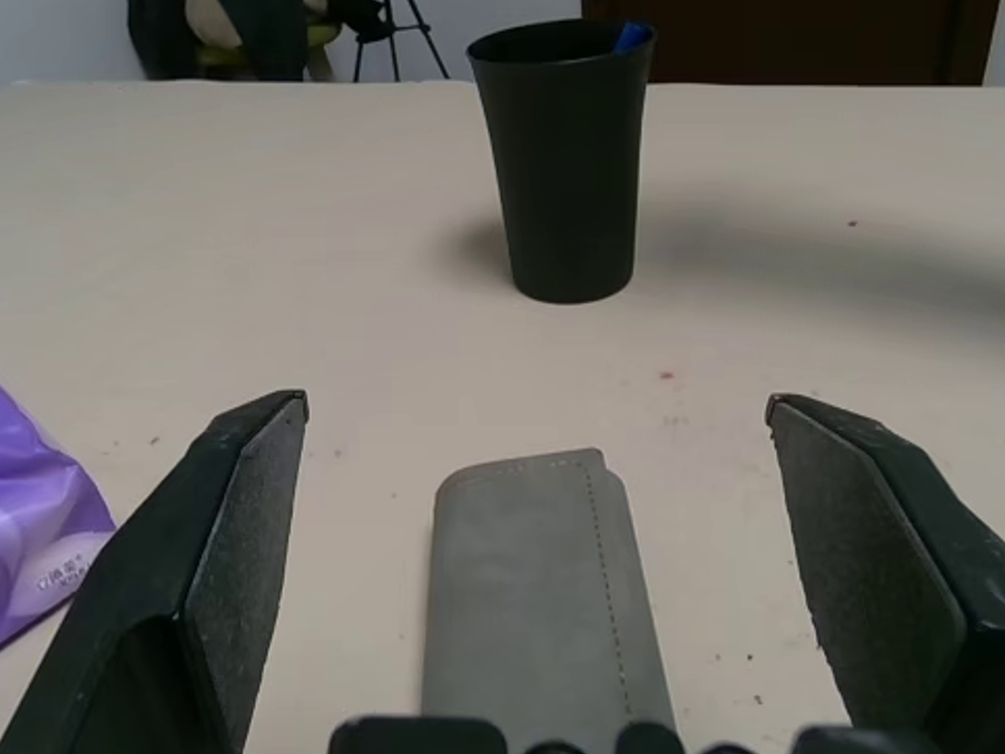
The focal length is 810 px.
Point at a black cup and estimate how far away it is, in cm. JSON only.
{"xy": [567, 160], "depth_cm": 34.1}
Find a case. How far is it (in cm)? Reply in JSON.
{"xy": [540, 597], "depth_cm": 20.4}
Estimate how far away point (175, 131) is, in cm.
73.4
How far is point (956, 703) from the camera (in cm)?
7.4
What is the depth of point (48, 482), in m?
0.242
